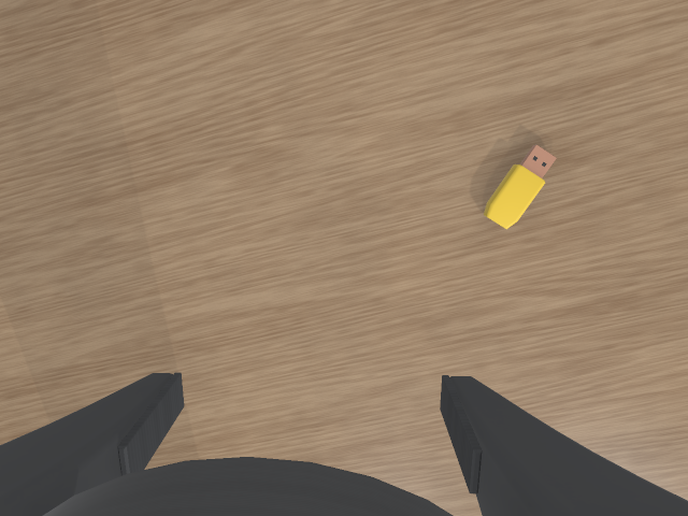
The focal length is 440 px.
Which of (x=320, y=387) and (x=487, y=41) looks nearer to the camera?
(x=487, y=41)

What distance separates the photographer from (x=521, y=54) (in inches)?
8.26

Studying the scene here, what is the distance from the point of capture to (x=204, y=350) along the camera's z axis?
0.829 ft

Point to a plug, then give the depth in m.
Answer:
(519, 187), 0.214 m

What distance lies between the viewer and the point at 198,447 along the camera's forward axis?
0.877ft

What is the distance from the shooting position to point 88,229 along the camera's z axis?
0.789ft

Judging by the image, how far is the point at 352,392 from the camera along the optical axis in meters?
0.254

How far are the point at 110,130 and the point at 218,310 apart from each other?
0.358ft

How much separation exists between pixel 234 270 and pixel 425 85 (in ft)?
0.449

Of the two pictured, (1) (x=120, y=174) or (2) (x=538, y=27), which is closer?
(2) (x=538, y=27)

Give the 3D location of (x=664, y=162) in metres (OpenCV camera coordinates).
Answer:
(0.158, -0.047, 0.217)

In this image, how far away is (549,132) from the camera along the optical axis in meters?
0.217

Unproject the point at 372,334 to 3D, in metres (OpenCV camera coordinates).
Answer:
(0.016, 0.043, 0.245)

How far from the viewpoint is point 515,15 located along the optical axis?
0.206 meters

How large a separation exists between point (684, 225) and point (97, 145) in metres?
0.303

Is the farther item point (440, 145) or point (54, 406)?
point (54, 406)

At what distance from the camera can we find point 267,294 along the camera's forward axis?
0.798 ft

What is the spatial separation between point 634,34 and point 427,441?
0.234 m
